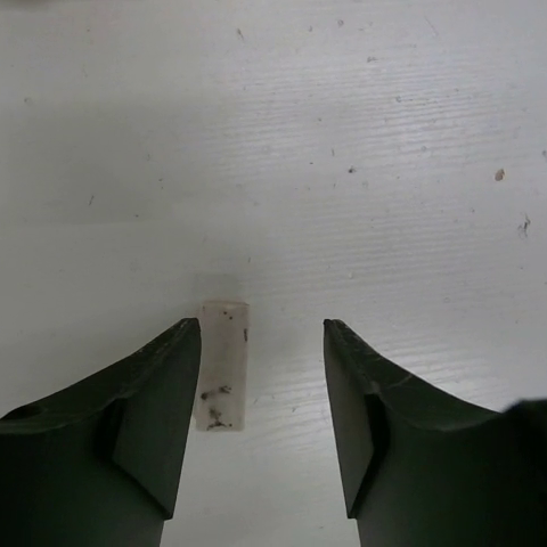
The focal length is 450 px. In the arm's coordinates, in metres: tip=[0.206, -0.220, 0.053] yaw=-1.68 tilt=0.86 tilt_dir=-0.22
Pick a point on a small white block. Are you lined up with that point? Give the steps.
Small white block: pixel (223, 365)
Where the gripper would land, going straight down: (250, 314)
Error right in the image: about -0.012 m
Error up in the image: about -0.019 m
Image right, in the arm's axes = (cos(yaw), sin(yaw)) = (cos(-1.68), sin(-1.68)) = (-0.109, -0.994)
Image up, in the arm's axes = (-sin(yaw), cos(yaw)) = (0.994, -0.109)
Move = error right * image right + error up * image up = -0.012 * (-0.109, -0.994) + (-0.019) * (0.994, -0.109) = (-0.018, 0.014) m
Goal = tip + move = (0.206, -0.220) + (-0.018, 0.014) = (0.188, -0.206) m
Distance to move = sqrt((-0.018)^2 + 0.014^2) = 0.023 m
Lined up (within 0.02 m)? 0.023 >= 0.02, so no
